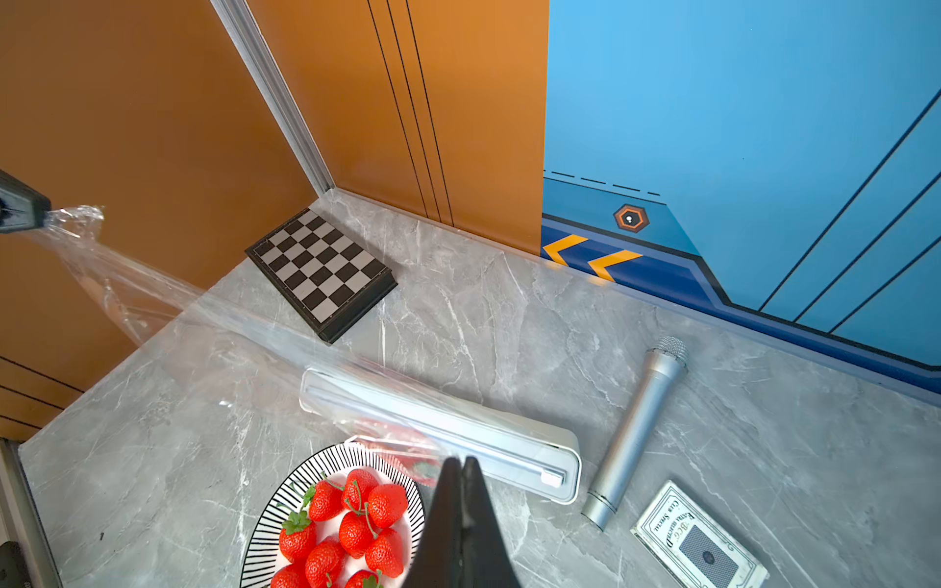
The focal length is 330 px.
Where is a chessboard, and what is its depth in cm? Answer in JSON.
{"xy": [321, 270], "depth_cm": 62.4}
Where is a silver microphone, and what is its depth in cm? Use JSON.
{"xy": [664, 364], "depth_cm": 41.0}
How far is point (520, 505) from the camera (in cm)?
38.2
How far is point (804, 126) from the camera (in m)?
0.315
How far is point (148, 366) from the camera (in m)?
0.601
